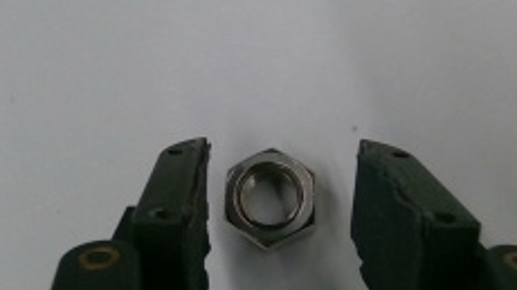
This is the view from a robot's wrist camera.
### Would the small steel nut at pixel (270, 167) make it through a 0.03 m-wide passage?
yep

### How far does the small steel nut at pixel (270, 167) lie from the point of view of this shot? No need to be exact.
0.12 m

